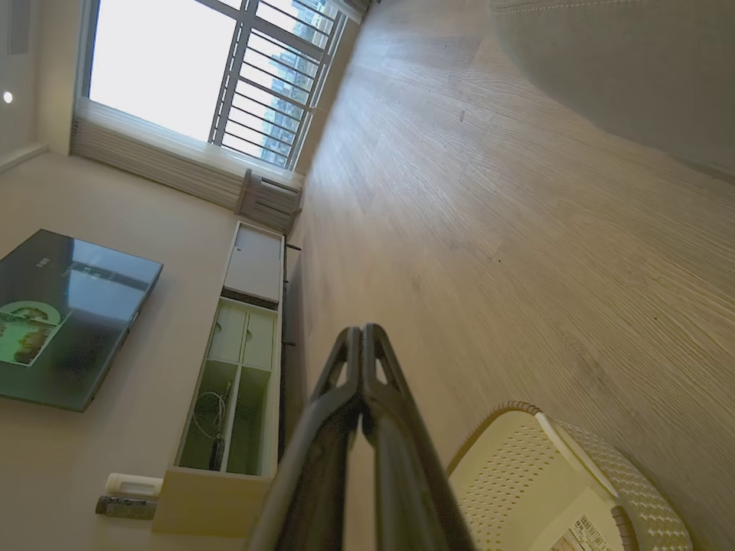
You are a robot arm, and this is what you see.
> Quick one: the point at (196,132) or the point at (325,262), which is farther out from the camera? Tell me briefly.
the point at (196,132)
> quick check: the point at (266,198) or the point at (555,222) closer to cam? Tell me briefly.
Should be the point at (555,222).
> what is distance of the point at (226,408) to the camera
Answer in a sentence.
It's about 1.55m away.
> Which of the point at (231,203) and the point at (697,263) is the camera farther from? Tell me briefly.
The point at (231,203).
